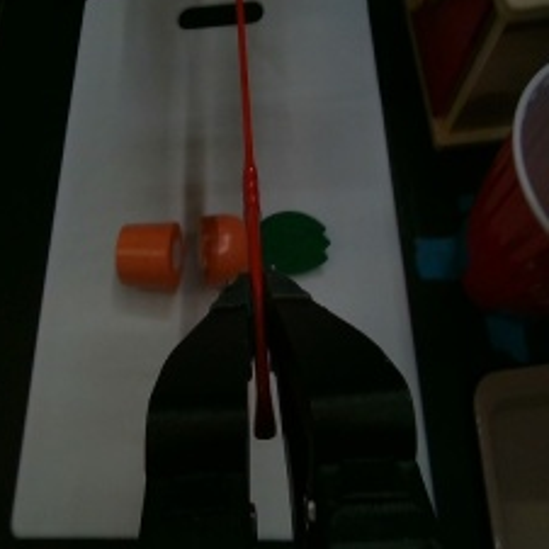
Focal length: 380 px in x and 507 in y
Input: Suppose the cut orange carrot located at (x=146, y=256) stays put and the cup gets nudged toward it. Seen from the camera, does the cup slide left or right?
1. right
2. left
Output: 2
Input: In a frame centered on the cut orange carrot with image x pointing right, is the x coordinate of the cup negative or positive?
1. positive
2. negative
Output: 1
